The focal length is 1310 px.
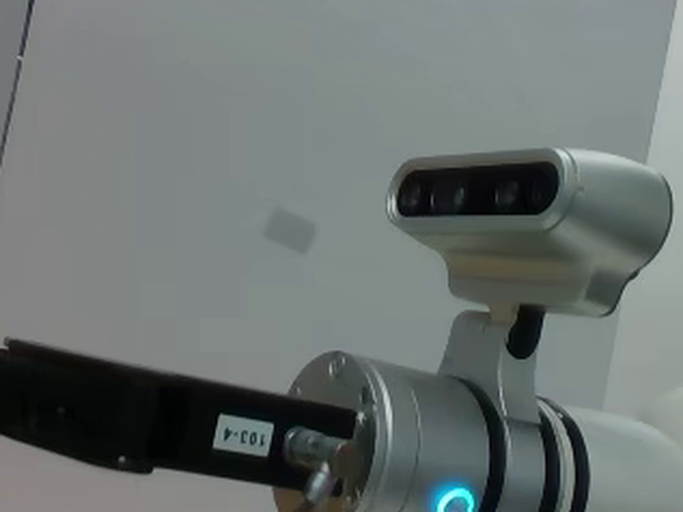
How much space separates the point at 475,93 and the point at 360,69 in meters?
0.071

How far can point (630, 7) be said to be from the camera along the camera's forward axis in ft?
2.563

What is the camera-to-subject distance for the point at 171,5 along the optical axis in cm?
82.1

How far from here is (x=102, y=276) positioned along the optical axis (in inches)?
32.39

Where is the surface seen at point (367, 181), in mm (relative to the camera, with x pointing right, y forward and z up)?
(16, 801, 46)

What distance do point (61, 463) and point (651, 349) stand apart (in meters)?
1.868

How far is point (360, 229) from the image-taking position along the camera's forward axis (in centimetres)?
80.1

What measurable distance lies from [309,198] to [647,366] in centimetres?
183.8

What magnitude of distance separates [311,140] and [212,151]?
0.063 m

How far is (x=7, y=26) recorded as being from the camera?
32.21 inches

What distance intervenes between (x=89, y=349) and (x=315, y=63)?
0.751 ft

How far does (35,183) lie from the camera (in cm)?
83.0

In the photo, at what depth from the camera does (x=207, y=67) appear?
81.7 centimetres

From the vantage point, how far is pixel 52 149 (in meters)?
0.829

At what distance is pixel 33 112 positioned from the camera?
0.831m

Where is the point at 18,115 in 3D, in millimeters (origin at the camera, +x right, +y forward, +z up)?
(-207, 833, 90)

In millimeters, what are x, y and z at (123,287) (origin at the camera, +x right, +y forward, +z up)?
(-137, 821, -20)

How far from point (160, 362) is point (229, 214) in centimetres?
10.2
